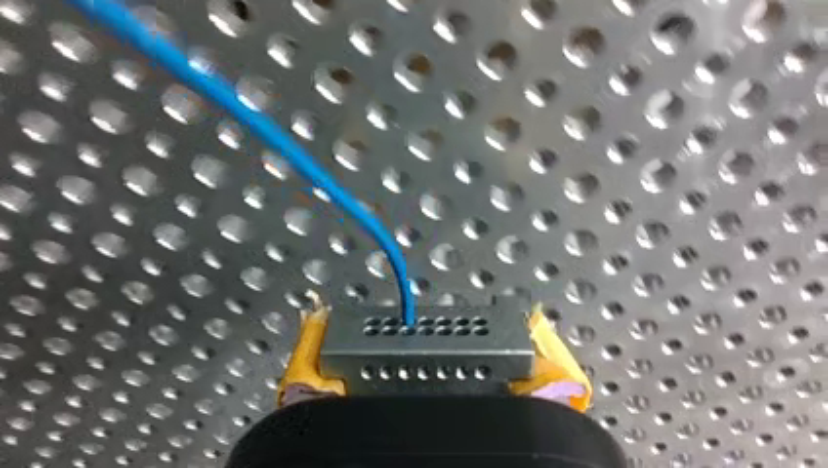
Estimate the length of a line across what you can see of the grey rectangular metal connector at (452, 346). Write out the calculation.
Physical size ~ 4.1 cm
Edge pixels: (323, 346), (532, 346)
Size in the image = 532 - 323 = 209 px
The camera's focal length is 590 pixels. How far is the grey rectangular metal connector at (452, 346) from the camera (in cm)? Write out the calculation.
Depth = focal length * physical size / size in the image = 590 * 4.1 / 209 = 11.6 cm
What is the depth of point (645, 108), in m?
0.149
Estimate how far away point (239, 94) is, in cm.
15.0
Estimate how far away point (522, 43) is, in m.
0.140
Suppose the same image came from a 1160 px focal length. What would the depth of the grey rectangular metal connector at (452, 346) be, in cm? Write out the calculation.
Depth = focal length * physical size / size in the image = 1160 * 4.1 / 209 = 22.8 cm
